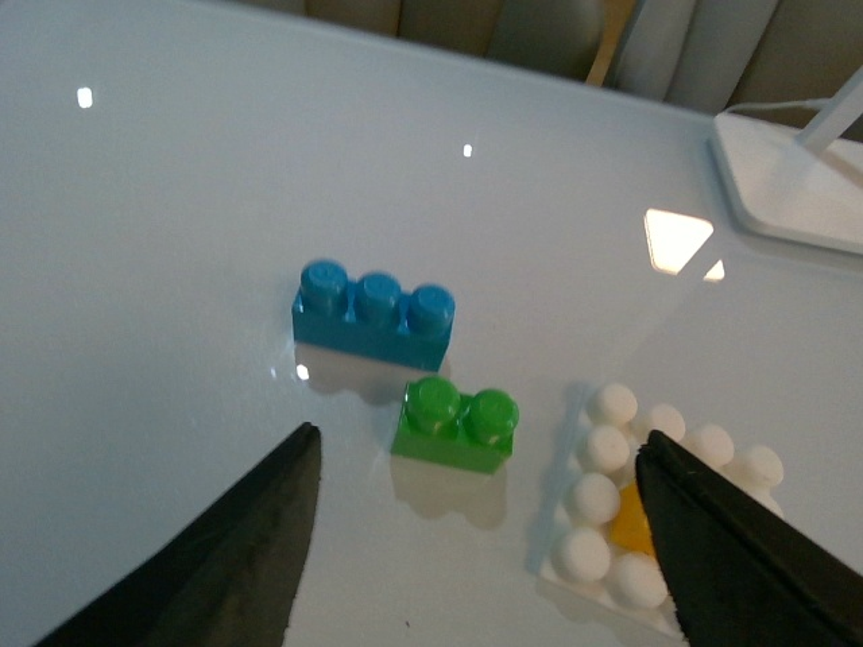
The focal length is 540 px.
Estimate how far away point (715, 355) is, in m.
0.40
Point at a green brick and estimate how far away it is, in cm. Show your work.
Position in the image: (451, 427)
Edge pixels: (401, 411), (513, 436)
Span in pixels = √((513 − 401)² + (436 − 411)²) = 115 px
True span ≈ 5.9 cm
Distance from the camera = focal length × true span / span in pixels = 540 × 5.9 / 115 = 27.7 cm
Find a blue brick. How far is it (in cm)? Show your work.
Position in the image: (364, 317)
Edge pixels: (295, 297), (451, 332)
Span in pixels = √((451 − 295)² + (332 − 297)²) = 160 px
True span ≈ 9.2 cm
Distance from the camera = focal length × true span / span in pixels = 540 × 9.2 / 160 = 31.1 cm
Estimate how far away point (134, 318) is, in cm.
34.1
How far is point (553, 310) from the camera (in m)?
0.40
